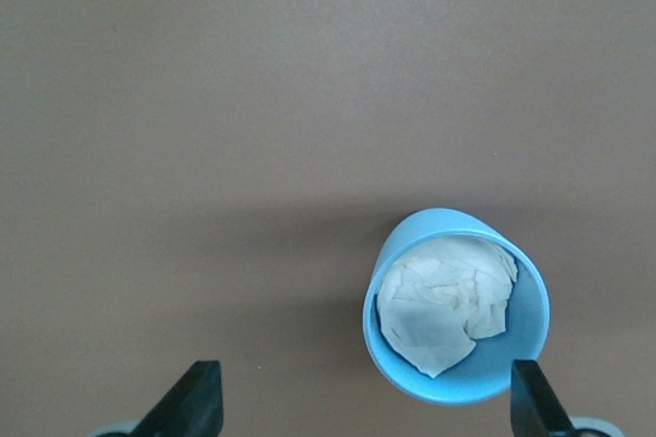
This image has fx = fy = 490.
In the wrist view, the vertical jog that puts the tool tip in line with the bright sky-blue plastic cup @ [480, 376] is 0.03 metres down.
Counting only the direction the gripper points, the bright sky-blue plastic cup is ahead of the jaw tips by 0.06 metres.
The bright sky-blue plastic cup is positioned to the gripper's right.
